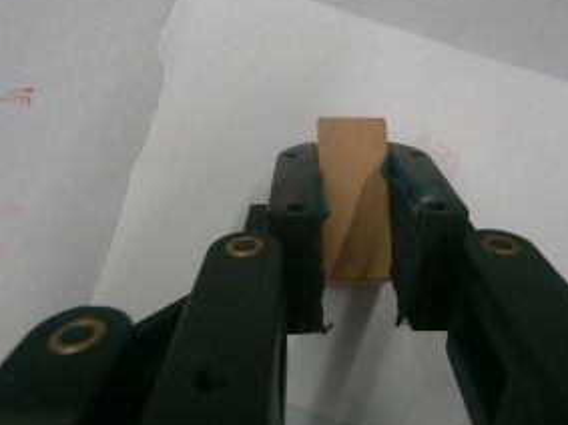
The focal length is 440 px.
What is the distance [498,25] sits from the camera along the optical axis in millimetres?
122

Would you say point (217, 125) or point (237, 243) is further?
point (217, 125)

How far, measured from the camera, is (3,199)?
0.120 m

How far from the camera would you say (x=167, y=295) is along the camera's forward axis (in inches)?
4.40

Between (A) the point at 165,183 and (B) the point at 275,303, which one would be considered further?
(A) the point at 165,183

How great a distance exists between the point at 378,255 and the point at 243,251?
0.034m

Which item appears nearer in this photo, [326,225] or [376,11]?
[326,225]

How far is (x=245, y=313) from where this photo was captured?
63 millimetres

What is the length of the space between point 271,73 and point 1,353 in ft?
0.323

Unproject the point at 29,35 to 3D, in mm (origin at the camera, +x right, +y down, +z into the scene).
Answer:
(-72, -51, 131)

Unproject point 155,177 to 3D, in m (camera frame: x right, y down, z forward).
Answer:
(-0.034, -0.009, 0.119)

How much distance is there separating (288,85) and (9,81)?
0.254 ft

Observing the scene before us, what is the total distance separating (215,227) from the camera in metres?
0.115

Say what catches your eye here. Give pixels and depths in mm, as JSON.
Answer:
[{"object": "small wooden block", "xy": [354, 211], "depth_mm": 98}]

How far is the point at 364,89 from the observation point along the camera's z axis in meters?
0.120

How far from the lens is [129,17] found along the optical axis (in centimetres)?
13.0

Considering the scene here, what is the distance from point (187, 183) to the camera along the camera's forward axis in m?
0.118
